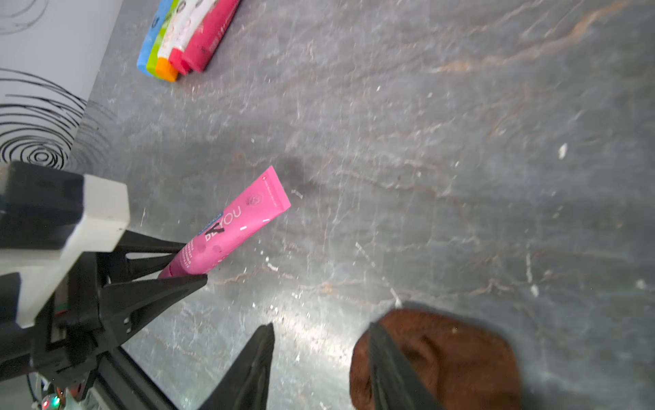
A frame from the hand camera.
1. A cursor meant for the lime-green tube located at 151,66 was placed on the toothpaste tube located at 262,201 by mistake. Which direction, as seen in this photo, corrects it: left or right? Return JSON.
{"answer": "left"}
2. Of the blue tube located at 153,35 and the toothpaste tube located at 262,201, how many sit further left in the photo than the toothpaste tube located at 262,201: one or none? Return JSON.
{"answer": "one"}
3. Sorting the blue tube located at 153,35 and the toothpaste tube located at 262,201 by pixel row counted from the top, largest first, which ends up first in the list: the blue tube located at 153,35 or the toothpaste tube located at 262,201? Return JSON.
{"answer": "the toothpaste tube"}
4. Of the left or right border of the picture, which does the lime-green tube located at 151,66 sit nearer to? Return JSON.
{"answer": "left"}
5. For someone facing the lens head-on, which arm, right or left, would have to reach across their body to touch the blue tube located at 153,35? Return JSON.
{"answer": "left"}
